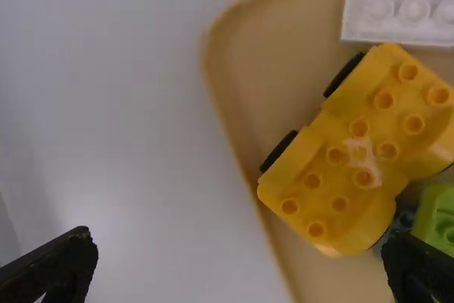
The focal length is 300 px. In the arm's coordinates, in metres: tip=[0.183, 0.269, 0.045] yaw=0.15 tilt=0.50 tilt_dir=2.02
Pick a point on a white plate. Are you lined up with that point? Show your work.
White plate: at (406, 9)
Spot straight below the gripper: (257, 203)
Gap right in the picture ≈ 0.074 m
Gap up in the picture ≈ 0.097 m
Picture right, in the arm's axes = (cos(yaw), sin(yaw)) = (cos(0.15), sin(0.15)) = (0.989, 0.149)
Picture up, in the arm's axes = (-sin(yaw), cos(yaw)) = (-0.149, 0.989)
Move = gap right × picture right + gap up × picture up = 0.074 × (0.989, 0.149) + 0.097 × (-0.149, 0.989) = (0.059, 0.107) m
Goal = tip + move = (0.183, 0.269) + (0.059, 0.107) = (0.242, 0.376) m
Distance to move = √(0.059² + 0.107²) = 0.122 m
Lined up (within 0.02 m)? 0.122 ≥ 0.02, so no
